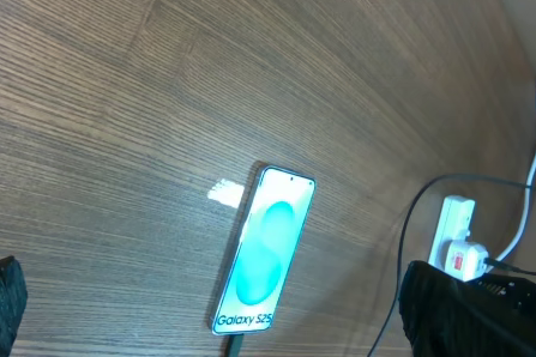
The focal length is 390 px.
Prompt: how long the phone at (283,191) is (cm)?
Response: 14

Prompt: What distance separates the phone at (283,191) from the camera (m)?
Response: 0.33

